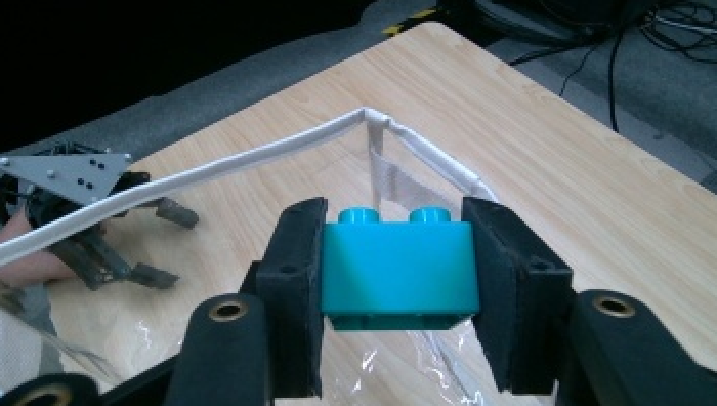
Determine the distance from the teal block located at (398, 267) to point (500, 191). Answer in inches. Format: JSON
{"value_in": 15.8}
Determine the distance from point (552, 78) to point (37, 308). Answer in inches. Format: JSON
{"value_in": 61.8}
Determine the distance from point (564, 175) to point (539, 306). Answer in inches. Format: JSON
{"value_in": 17.5}
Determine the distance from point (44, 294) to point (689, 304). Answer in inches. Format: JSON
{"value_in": 23.5}
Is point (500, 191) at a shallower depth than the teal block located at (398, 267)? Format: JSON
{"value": false}
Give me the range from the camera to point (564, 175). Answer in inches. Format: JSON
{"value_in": 18.6}
